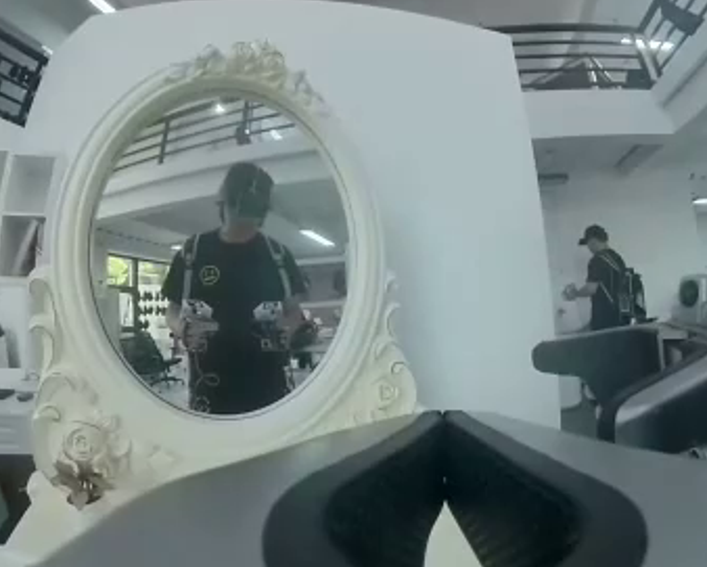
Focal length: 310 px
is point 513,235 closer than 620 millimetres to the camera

Nope

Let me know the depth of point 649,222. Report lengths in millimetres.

3006 millimetres

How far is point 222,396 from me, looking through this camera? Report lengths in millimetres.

583 millimetres

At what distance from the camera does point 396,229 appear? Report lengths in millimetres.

962 millimetres

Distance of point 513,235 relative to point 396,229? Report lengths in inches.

15.1 inches

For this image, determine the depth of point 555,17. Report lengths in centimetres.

286.9 centimetres

